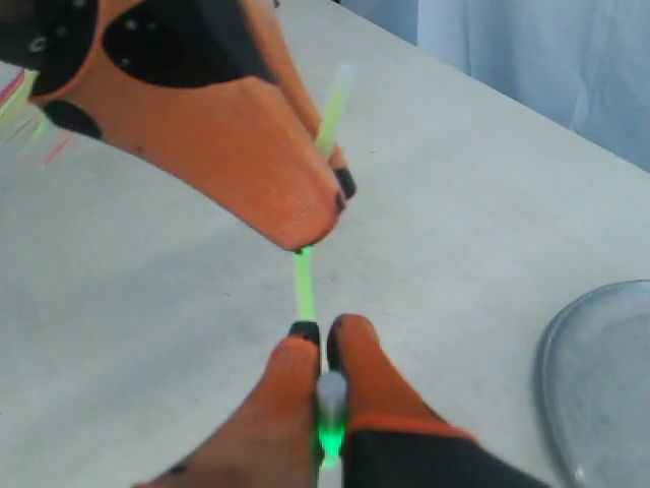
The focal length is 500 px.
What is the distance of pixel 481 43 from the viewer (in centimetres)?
69.0

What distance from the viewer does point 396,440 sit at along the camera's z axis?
6.9 cm

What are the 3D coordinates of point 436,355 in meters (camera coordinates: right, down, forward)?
(0.074, 0.088, 0.331)

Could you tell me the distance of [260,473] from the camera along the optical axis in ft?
0.200

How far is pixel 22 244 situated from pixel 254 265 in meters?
0.194

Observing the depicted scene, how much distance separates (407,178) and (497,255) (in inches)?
4.32

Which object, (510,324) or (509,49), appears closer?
(510,324)

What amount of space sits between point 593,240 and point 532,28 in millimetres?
343

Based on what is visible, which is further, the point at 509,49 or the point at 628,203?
the point at 509,49

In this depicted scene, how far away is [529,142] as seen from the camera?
0.503 meters

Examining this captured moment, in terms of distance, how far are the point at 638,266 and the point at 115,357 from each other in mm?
391

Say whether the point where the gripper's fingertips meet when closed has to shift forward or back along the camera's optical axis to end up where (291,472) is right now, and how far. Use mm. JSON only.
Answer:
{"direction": "back", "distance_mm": 59}

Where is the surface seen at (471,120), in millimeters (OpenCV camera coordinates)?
(155, -106, 529)

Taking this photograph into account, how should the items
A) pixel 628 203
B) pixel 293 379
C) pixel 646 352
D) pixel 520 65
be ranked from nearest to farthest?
pixel 293 379
pixel 646 352
pixel 628 203
pixel 520 65

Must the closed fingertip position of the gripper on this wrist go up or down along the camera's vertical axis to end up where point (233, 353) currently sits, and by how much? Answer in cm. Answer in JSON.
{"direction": "down", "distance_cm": 5.6}

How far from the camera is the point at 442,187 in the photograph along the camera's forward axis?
17.77 inches

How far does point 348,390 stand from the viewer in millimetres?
85

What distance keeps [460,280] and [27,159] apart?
0.421 meters

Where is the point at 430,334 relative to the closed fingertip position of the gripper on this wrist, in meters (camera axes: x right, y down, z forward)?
(0.070, 0.043, 0.221)

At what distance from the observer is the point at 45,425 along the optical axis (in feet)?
1.022

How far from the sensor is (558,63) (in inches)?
24.89

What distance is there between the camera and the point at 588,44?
1.958 feet

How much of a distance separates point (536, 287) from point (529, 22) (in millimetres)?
405

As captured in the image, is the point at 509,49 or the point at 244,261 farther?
the point at 509,49

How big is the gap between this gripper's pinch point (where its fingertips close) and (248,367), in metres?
0.225

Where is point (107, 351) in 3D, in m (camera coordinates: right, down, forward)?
(-0.150, 0.090, 0.348)

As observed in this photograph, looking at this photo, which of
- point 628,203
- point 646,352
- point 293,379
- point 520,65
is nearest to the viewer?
point 293,379
